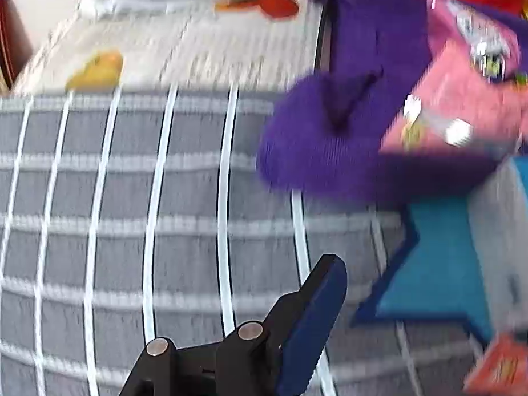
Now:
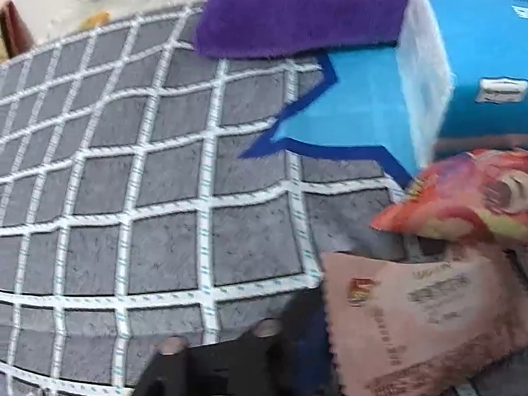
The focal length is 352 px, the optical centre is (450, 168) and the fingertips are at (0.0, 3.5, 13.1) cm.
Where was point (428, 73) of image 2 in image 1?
[522, 275]
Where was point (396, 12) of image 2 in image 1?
[477, 174]
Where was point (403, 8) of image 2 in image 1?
[486, 175]
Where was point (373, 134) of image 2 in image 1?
[456, 301]
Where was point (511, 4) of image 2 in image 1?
out of view
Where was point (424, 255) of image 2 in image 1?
out of view
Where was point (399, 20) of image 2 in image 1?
[478, 182]
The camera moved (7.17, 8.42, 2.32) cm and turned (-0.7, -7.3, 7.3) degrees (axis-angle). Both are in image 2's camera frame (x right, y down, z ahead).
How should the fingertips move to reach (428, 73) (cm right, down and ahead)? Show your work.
Same point in image 1: (522, 275)
Lens distortion: small
With the camera's turn undone = (522, 275) rotated by (0.7, 7.3, -7.3) degrees = (583, 261)
Shift in y = 261 - 73 = 188 px
Pixels from centre = 261 - 168 = 93 px
Depth = (focal length × move down - pixels from centre × move ahead) / shift = (352 × 8.42 - 93 × 2.32) / 188 = (2963.84 - 215.76) / 188 = 2748.08 / 188 = 14.6 cm
Right of the camera = (x - centre x) × depth / focal length = (428 - 450) × 14.6 / 352 = -0.9 cm
Down from the camera = (y - centre y) × depth / focal length = (73 - 168) × 14.6 / 352 = -3.9 cm
Offset = (right, down, depth) - fingertips = (-0.9, -3.9, 14.6) - (0.0, 3.5, 13.1) = (-0.9, -7.4, 1.5) cm
Would closing now pinch that exact spot? no
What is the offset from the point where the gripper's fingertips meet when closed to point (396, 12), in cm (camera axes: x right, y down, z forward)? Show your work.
Same point in image 1: (477, 174)
Lens distortion: too large to triangulate
Depth ≈ 18.0 cm
Right of the camera ≈ -3.0 cm
Down from the camera ≈ -8.7 cm
Offset = (right, down, depth) - fingertips = (-3.0, -8.7, 18.0) - (0.0, 3.5, 13.1) = (-3.0, -12.2, 4.9) cm
Would closing now pinch that exact spot? no
